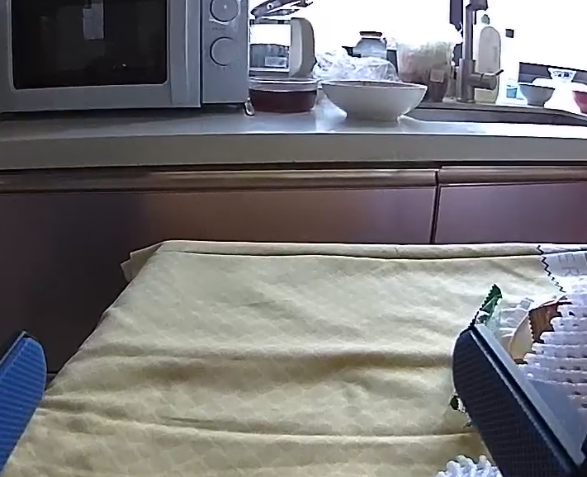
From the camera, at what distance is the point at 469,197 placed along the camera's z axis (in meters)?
0.737

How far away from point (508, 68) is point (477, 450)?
1.253 m

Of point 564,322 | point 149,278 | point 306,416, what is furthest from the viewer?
point 149,278

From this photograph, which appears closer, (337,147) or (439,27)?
(337,147)

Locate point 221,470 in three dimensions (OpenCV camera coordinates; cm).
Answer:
(-3.2, 11.3, 22.8)

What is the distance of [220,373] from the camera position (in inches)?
11.83

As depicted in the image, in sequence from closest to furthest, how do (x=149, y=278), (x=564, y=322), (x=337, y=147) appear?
(x=564, y=322)
(x=149, y=278)
(x=337, y=147)

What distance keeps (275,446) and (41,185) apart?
516mm

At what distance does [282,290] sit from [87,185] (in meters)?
0.353

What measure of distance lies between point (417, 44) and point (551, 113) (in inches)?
16.64

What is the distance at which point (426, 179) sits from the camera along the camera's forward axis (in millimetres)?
714

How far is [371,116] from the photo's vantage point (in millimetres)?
810

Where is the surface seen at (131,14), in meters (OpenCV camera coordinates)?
(-0.252, -0.351, 0.717)

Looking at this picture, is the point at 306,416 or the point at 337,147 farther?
the point at 337,147

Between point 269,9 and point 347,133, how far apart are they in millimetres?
517

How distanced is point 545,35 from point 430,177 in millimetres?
1084

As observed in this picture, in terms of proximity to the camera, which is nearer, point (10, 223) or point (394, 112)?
point (10, 223)

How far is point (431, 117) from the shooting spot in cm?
104.1

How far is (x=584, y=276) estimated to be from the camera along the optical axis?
43.8cm

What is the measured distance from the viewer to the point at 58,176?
2.009 ft

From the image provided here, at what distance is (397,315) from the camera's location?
14.91 inches

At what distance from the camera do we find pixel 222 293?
40.0 centimetres

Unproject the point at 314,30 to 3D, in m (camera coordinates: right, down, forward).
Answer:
(0.048, -0.428, 0.996)
